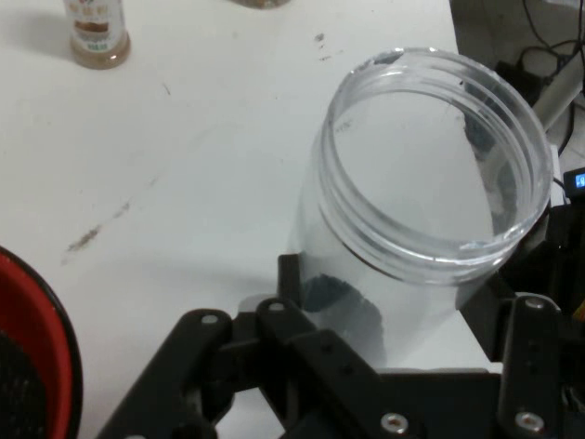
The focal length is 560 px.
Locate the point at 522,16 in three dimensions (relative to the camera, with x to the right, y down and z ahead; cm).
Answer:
(53.7, -47.5, 132.5)

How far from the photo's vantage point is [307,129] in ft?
1.21

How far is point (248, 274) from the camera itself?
31.3 centimetres

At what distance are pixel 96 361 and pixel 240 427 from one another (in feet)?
0.26

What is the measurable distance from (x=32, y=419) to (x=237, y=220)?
0.14 m

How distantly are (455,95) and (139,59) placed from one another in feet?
0.86

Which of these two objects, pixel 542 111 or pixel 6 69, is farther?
pixel 542 111

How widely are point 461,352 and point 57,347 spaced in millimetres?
204

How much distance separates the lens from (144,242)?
31.3cm

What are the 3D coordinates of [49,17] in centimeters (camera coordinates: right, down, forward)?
(-16.3, -13.6, 37.9)

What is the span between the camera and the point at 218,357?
13.4cm

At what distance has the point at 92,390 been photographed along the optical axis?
27.2cm

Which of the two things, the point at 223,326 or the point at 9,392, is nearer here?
the point at 223,326

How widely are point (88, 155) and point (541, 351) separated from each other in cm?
28.3

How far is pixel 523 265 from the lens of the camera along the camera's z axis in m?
0.71

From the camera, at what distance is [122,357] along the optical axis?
28.1 cm

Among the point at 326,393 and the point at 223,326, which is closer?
the point at 326,393

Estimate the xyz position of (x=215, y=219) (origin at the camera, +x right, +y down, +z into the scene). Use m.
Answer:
(-0.045, 0.000, 0.326)

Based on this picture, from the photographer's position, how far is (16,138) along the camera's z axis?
1.088 feet

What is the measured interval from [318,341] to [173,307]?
0.19 meters

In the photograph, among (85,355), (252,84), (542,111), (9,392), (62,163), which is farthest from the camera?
(542,111)

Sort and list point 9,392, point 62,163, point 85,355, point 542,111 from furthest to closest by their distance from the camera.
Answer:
point 542,111 → point 62,163 → point 85,355 → point 9,392

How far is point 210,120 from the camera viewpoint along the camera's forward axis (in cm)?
36.0
